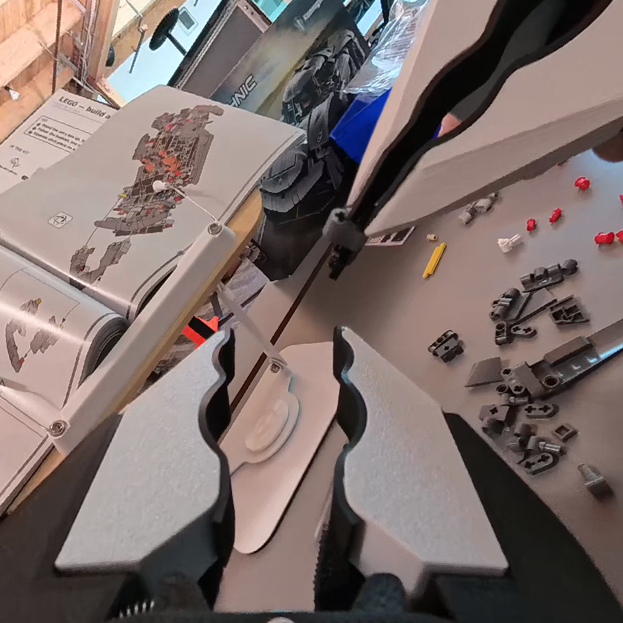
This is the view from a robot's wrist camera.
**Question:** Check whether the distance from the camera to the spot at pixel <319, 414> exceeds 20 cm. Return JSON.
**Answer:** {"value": true}

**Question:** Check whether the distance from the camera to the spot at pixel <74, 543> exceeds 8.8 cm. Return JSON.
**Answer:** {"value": false}

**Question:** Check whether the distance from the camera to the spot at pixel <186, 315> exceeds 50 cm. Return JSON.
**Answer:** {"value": false}

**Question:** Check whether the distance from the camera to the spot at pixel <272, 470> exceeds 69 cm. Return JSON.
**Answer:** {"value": false}

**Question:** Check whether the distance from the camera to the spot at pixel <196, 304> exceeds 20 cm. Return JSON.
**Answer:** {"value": true}

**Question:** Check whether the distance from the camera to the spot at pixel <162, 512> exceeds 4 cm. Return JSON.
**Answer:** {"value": true}

